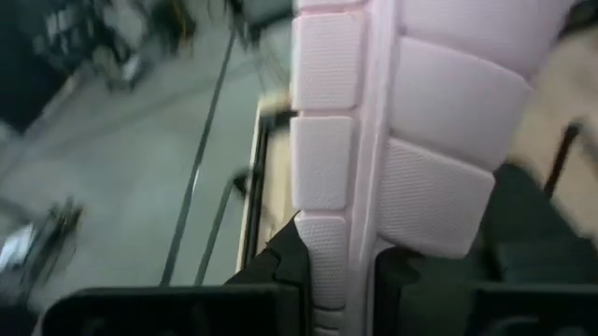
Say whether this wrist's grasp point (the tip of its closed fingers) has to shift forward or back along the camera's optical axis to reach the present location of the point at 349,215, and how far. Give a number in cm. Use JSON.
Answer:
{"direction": "back", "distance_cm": 3.5}

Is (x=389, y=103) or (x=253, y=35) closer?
(x=389, y=103)

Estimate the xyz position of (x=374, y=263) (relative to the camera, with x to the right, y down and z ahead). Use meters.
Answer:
(0.017, 0.022, 0.073)

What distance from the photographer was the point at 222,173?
2.149 m

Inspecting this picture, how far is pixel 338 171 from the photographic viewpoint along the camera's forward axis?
0.241ft

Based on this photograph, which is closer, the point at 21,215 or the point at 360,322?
the point at 360,322

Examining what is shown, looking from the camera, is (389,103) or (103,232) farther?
(103,232)

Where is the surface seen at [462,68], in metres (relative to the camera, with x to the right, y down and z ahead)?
(0.035, -0.023, 0.066)

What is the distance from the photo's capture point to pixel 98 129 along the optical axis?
141.07 inches

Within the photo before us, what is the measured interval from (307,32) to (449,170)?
0.046 meters

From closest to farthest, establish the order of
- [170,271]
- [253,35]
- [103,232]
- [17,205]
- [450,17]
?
1. [450,17]
2. [253,35]
3. [170,271]
4. [103,232]
5. [17,205]

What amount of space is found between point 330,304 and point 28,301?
3.010 meters

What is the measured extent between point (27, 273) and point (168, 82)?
2303mm

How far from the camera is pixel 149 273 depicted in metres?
1.852

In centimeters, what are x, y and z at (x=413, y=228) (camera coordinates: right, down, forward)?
(2.7, 1.4, 7.4)

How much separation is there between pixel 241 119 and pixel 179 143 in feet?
2.063

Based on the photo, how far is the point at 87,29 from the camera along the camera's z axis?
12.128 ft

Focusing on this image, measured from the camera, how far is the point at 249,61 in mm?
3050

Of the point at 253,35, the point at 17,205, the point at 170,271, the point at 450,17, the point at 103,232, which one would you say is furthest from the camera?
the point at 17,205

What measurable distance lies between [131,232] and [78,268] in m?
0.467

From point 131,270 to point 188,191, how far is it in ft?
2.023

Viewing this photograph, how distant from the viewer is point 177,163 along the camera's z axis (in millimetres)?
2472

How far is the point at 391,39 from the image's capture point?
66 mm

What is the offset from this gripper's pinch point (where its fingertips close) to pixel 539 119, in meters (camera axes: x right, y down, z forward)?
(0.383, -0.105, 0.385)

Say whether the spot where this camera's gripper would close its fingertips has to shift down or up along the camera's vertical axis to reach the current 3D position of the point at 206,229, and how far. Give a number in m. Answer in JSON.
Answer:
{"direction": "down", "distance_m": 0.346}

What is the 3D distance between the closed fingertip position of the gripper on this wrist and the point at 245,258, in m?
0.475

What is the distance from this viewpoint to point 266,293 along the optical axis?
0.114 ft
